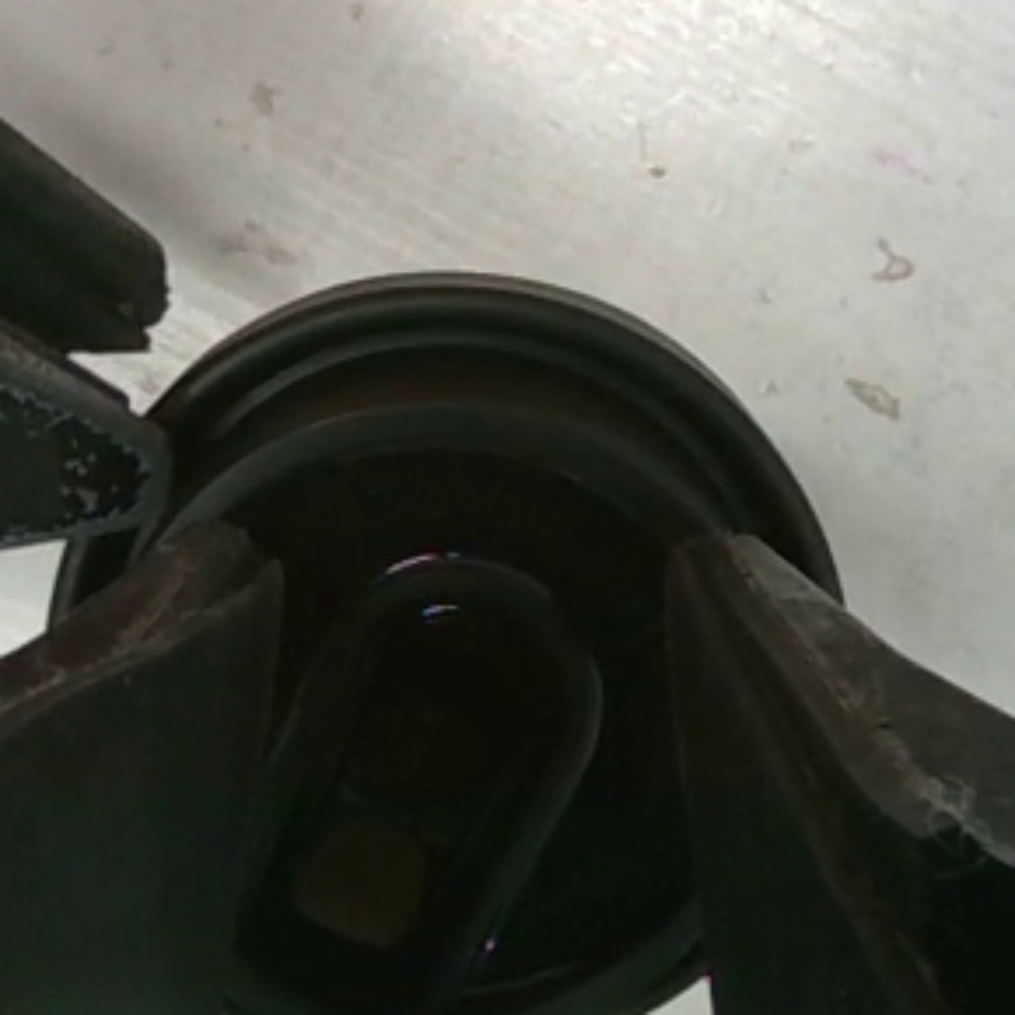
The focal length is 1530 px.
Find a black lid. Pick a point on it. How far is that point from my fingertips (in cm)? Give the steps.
Where the fingertips would meet: pixel (462, 555), depth: about 14.9 cm
Black lid: pixel (456, 439), depth: about 14.9 cm
Ahead = object depth - fingertip depth = 14.9 - 14.9 = 0.0 cm
Right of the fingertips: about -0.1 cm
Down from the fingertips: about -1.1 cm
Distance = sqrt(ahead^2 + right^2 + down^2) = sqrt(0.0^2 + (-0.1)^2 + (-1.1)^2) = 1.1 cm
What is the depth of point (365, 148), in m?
0.275
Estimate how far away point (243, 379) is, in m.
0.159
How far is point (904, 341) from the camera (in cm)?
27.0
